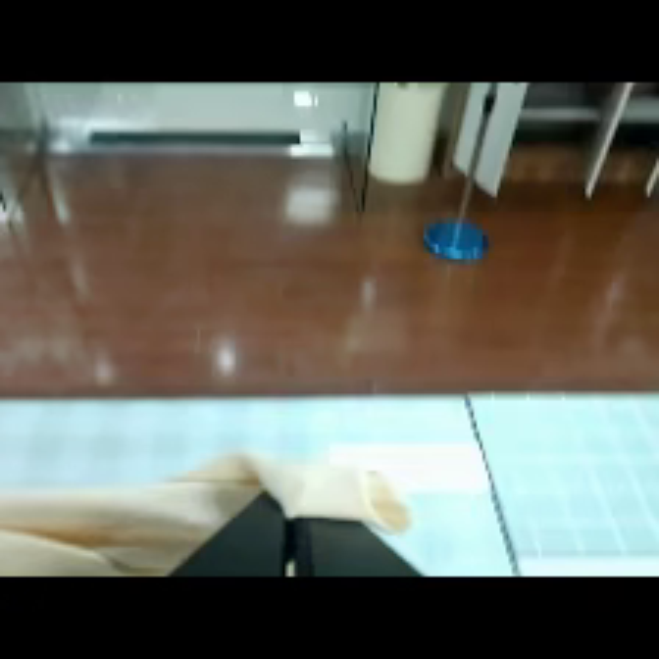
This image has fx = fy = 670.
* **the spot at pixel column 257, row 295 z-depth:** 106.9 cm
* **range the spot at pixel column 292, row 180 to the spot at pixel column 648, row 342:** 69.5 cm
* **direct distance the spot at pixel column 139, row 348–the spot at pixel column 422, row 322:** 42.8 cm
